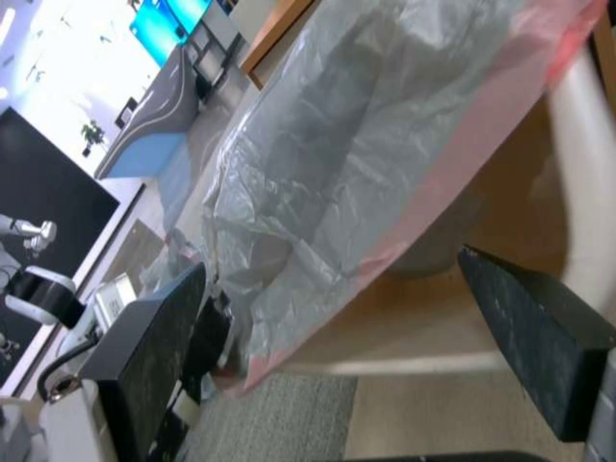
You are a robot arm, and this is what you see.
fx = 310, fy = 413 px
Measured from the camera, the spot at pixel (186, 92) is 5.38 m away.
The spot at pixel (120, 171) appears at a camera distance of 5.41 m.
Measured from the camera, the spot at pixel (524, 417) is 0.41 m away.
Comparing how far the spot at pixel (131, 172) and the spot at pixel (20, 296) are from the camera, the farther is the spot at pixel (131, 172).
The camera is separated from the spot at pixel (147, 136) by 5.34 m.
